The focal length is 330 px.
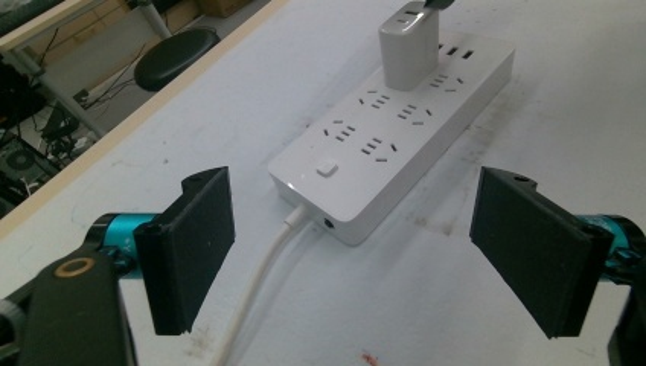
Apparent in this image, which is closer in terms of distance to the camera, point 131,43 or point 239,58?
point 239,58

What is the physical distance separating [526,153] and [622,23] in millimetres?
185

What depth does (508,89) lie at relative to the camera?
27.9cm

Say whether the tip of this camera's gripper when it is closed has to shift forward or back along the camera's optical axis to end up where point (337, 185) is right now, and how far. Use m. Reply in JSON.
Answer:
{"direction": "forward", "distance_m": 0.107}

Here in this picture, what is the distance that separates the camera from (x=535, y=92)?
0.886 feet

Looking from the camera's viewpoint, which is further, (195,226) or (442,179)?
(442,179)

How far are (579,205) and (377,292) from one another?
0.136 metres

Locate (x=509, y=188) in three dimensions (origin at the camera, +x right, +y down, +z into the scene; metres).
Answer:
(0.050, 0.001, 0.089)

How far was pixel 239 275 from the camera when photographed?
0.230m

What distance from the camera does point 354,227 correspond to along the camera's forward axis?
0.207 m

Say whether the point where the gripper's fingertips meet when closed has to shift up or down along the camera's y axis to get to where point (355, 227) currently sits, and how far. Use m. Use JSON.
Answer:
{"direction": "down", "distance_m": 0.021}

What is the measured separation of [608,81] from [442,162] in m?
0.150

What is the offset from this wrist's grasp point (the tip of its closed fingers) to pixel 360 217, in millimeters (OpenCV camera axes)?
(13, 14, 91)

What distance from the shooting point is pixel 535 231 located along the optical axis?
79 millimetres

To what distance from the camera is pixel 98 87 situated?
206.1cm

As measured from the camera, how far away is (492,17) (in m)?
0.352

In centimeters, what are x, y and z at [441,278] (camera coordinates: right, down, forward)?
(7.0, 5.6, 19.5)

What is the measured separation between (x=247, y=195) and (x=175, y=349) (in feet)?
0.395

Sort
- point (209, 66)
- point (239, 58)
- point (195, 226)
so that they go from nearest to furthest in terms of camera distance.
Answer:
point (195, 226)
point (239, 58)
point (209, 66)

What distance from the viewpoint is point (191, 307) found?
0.079 metres

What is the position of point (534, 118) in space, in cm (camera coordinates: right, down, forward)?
(16.2, -5.0, 25.3)

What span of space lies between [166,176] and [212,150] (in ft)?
0.164

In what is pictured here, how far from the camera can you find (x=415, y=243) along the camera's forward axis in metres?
0.213

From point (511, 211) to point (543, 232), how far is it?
13 mm

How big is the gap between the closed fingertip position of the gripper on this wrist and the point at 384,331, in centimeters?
10.6

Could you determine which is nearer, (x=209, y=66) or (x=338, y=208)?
(x=338, y=208)

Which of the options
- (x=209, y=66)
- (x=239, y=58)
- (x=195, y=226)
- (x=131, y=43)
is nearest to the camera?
(x=195, y=226)
